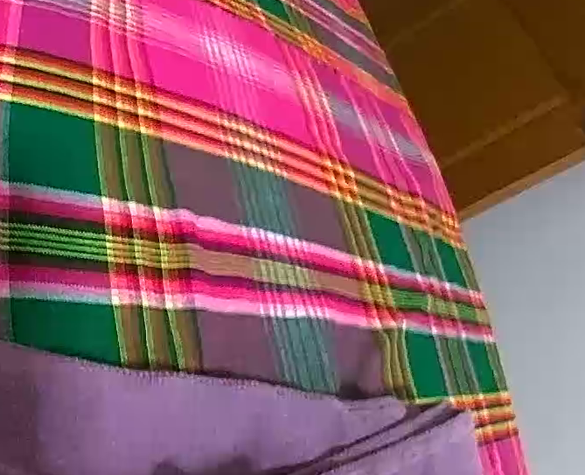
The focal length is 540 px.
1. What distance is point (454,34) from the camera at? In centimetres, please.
The camera is 135.4 centimetres from point (454,34).
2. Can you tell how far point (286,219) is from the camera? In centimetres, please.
Looks like 24.8 centimetres.
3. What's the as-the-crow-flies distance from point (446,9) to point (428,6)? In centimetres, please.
Roughly 7.5 centimetres.
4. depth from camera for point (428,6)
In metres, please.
Looks like 1.477 metres.
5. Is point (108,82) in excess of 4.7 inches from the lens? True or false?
True
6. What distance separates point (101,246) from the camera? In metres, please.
It's about 0.166 metres away.
